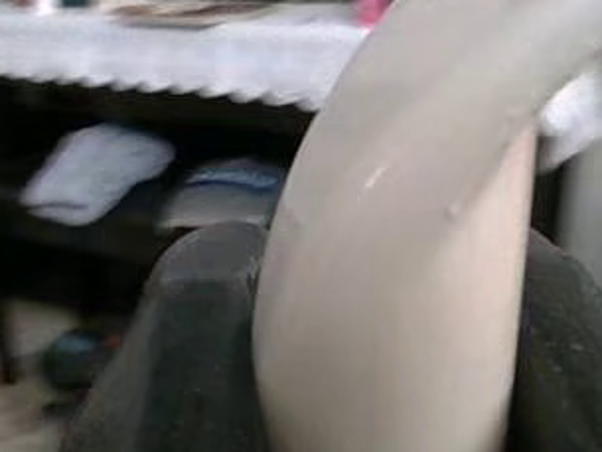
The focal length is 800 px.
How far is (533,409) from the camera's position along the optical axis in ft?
0.21

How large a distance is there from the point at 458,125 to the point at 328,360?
2.0 centimetres

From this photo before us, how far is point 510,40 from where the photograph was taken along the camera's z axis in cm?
6.4

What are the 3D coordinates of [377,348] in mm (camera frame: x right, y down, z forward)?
(5, 9, 58)

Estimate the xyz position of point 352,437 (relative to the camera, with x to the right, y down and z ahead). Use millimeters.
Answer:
(4, 16, 60)

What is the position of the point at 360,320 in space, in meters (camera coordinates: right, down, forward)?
(0.004, 0.007, 0.058)

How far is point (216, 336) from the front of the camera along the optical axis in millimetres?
66

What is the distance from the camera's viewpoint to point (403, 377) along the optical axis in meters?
0.06

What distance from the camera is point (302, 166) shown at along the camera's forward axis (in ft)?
0.21

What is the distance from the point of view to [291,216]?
6.2 cm

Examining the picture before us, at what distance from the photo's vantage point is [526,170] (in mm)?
62

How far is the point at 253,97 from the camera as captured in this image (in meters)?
1.12

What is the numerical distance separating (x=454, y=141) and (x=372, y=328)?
0.01 m

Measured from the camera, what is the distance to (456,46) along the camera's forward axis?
65mm

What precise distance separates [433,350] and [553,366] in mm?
13
